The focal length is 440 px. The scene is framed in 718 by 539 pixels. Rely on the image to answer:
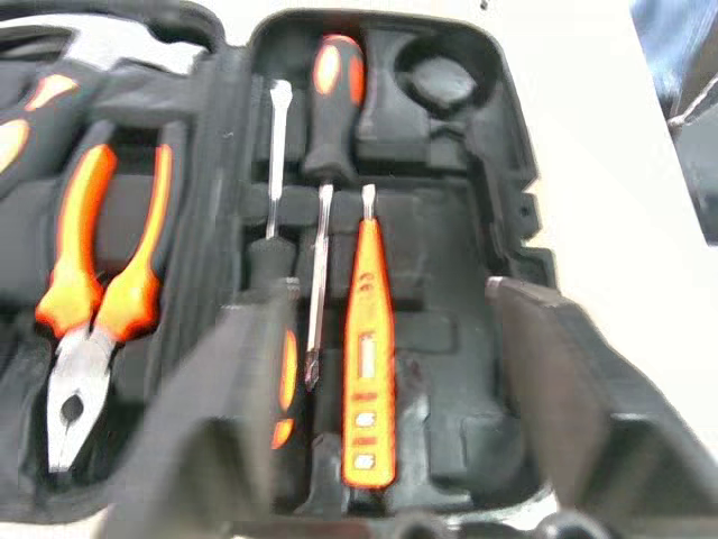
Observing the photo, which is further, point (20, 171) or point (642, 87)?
point (642, 87)

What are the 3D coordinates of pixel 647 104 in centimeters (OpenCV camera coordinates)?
(17.5, -10.1, 26.6)

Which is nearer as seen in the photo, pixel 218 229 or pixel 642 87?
pixel 218 229

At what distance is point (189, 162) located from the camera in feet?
0.652

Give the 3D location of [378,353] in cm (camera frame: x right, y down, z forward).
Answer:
(0.8, 3.2, 17.5)

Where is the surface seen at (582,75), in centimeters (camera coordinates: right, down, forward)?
(13.7, -11.9, 26.9)

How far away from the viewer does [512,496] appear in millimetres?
163

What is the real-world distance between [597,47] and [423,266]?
0.678 feet

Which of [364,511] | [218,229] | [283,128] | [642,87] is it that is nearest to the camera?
[364,511]

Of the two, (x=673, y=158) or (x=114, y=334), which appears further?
(x=673, y=158)

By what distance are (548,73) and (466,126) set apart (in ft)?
0.275

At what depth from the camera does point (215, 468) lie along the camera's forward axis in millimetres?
91

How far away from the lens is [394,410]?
0.169 m

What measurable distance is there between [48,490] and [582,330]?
17.3cm

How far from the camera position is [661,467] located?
0.084m

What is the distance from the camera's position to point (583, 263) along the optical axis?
0.722 ft

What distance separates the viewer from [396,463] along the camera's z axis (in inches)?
6.37

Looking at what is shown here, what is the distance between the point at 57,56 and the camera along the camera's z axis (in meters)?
0.223

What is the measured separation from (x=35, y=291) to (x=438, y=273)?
17.1cm

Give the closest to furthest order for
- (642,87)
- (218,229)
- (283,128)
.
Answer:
(218,229) → (283,128) → (642,87)

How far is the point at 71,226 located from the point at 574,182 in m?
0.244

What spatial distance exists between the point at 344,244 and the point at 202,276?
0.061 m

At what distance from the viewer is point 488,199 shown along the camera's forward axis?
0.686 ft
